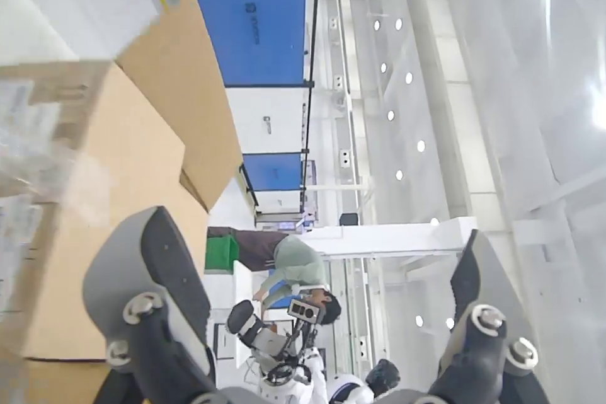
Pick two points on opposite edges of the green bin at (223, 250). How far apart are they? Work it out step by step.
True size ≈ 24.9 cm
Opposite edges: (221, 272), (223, 236)
Apparent size = √((223 - 221)² + (272 - 236)²) = 36 px
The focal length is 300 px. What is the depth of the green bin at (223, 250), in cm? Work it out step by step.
Distance from the camera = focal length · true size / apparent size = 300 · 24.9 / 36 = 207.5 cm
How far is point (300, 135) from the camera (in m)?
4.007
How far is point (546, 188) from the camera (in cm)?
486.2
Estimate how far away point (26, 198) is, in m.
0.190
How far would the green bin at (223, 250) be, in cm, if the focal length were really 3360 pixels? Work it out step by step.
Distance from the camera = focal length · true size / apparent size = 3360 · 24.9 / 36 = 2324.0 cm
